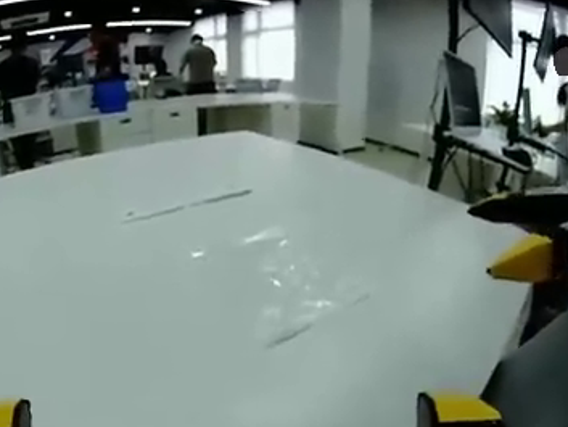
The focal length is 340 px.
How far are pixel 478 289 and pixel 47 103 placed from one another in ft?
9.074

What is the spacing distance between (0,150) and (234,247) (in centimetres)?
255.9

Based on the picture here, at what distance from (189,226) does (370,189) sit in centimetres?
46.9

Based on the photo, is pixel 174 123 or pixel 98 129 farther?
pixel 174 123

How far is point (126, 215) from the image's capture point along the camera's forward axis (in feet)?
1.959

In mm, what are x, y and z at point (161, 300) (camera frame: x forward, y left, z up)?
(380, 145, -104)

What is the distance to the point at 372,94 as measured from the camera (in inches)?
211.13

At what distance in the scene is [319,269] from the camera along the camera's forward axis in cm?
47.6

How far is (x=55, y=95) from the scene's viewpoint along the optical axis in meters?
2.247

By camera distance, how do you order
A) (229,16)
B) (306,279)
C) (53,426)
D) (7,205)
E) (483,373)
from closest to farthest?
(53,426) < (483,373) < (306,279) < (7,205) < (229,16)

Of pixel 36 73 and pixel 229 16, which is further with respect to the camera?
pixel 229 16

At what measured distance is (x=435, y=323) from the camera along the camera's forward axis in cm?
38.3

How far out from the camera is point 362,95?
5.095 m

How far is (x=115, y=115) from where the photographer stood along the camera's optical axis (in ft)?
8.113

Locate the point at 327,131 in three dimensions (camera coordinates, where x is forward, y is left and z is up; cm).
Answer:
(493.0, -66.3, 120.4)

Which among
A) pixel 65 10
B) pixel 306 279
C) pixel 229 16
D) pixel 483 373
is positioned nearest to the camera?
pixel 483 373

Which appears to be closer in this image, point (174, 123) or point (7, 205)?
point (7, 205)

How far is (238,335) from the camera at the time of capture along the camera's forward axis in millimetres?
341

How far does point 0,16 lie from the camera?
3890 mm

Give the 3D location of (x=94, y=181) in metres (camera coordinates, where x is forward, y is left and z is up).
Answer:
(0.775, 0.479, 0.092)

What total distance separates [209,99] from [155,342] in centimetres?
379.0

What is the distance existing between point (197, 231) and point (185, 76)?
14.639 feet

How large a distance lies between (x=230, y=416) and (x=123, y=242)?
0.357 meters
